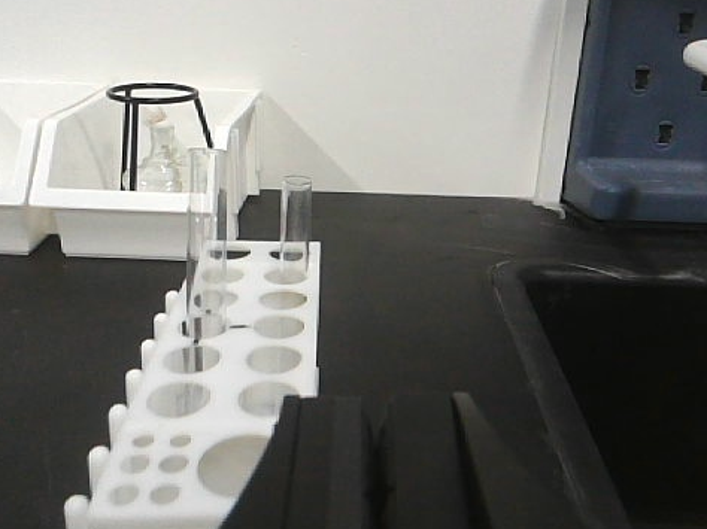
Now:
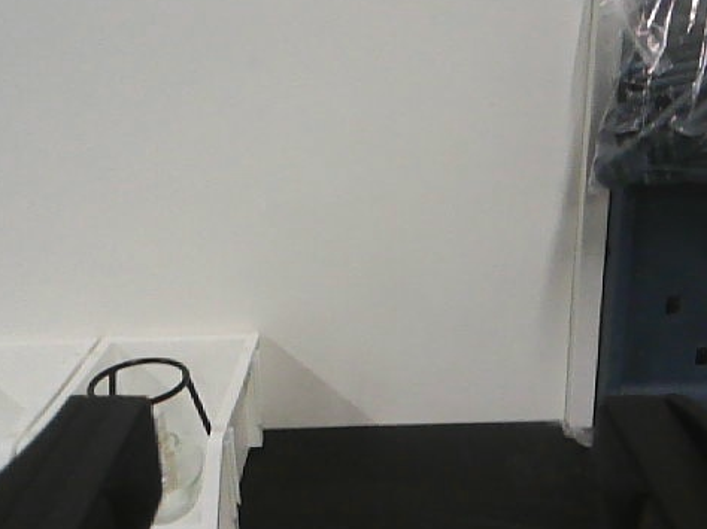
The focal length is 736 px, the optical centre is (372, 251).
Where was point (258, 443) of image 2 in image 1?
[256, 191]
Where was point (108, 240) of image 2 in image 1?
out of view
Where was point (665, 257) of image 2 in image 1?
[639, 28]
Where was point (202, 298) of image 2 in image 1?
[209, 51]
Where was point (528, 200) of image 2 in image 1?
out of view
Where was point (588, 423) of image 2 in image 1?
[556, 195]
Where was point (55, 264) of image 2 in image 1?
[75, 5]
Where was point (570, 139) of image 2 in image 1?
out of view
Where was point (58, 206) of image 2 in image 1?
out of view
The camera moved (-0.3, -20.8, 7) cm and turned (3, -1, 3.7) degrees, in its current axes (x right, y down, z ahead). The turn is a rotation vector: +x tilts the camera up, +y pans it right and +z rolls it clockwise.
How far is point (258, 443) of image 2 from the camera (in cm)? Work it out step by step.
Same point in image 1: (256, 191)
Lens distortion: small
With the camera's turn undone = (256, 191) rotated by (-3, 1, -3.7) degrees = (267, 237)
Disparity in y = 237 - 443 = -206 px
Pixels from centre = 237 - 251 = -14 px
Depth = (focal length · move down - pixels from centre · move ahead) / disparity = (736 · (-20.8) - (-14) · 7) / (-206) = (-15308.8 - (-98)) / (-206) = -15210.8 / (-206) = 73.8 cm
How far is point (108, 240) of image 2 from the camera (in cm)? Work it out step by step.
Same point in image 1: out of view, so can't triangulate
Depth ≈ 71.3 cm
